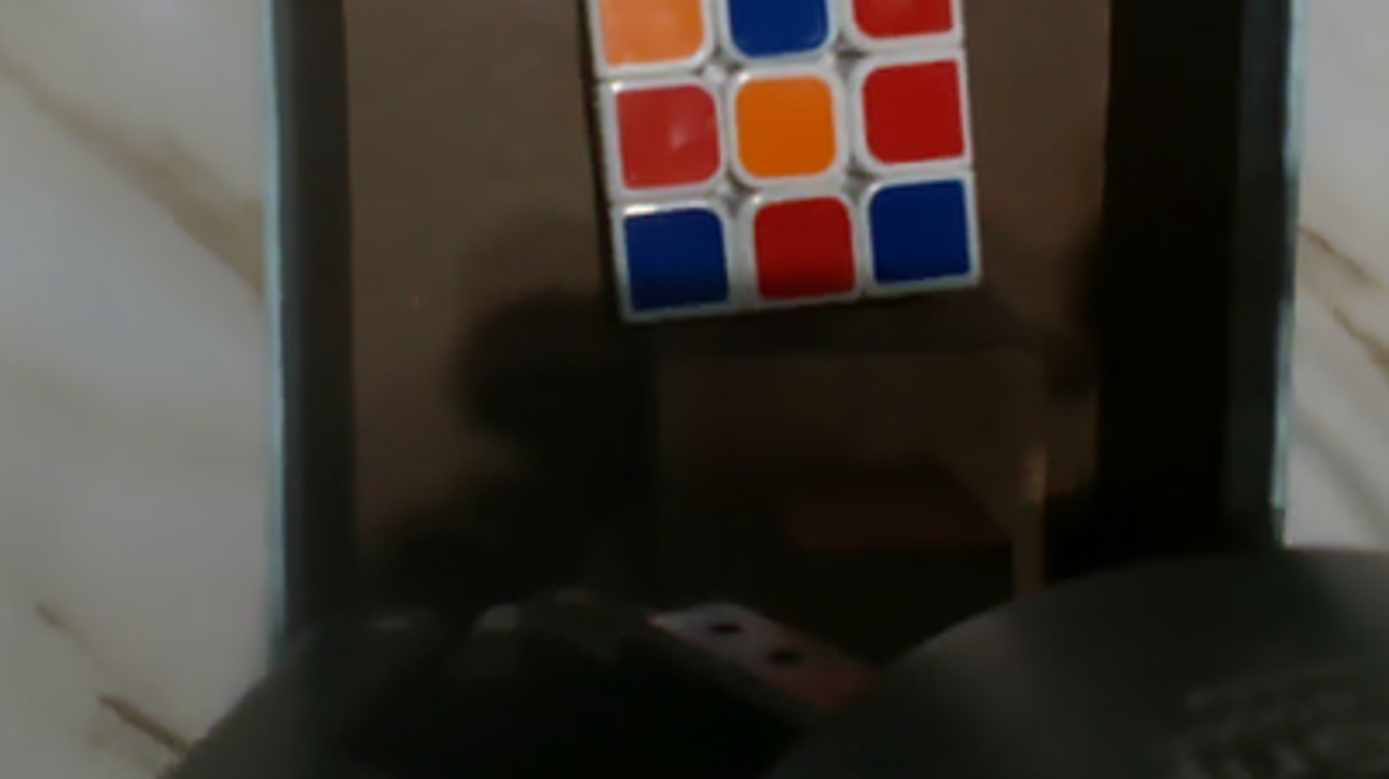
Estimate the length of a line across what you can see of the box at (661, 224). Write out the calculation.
True span ≈ 14.9 cm
Endpoints: (276, 226), (1295, 222)
Span in pixels = sqrt((1295 - 276)^2 + (226 - 222)^2) = 1019 px
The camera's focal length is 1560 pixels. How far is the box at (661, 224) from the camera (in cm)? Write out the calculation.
Distance from the camera = focal length * true span / span in pixels = 1560 * 14.9 / 1019 = 22.8 cm
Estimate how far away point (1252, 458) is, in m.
0.242
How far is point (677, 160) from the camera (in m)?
0.231
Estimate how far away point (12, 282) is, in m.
0.287
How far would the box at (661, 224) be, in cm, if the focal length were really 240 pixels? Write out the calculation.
Distance from the camera = focal length * true span / span in pixels = 240 * 14.9 / 1019 = 3.5 cm
